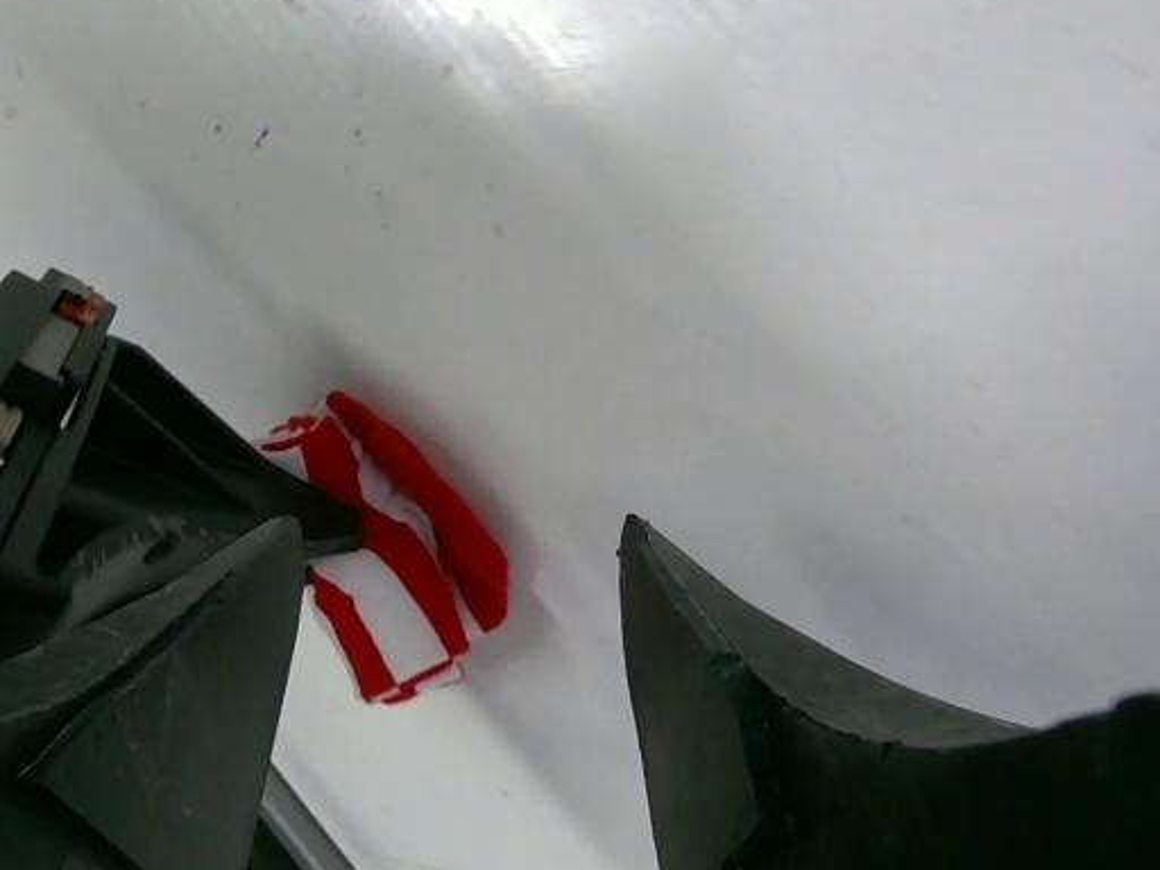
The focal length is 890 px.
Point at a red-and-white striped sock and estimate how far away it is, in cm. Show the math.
Position in the image: (408, 601)
Endpoints: (319, 407), (459, 674)
Size in pixels = sqrt((459 - 319)^2 + (674 - 407)^2) = 301 px
Actual size ≈ 8.4 cm
Depth = focal length * actual size / size in pixels = 890 * 8.4 / 301 = 24.8 cm
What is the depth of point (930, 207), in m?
0.17
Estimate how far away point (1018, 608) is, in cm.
18.9
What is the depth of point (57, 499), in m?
0.15
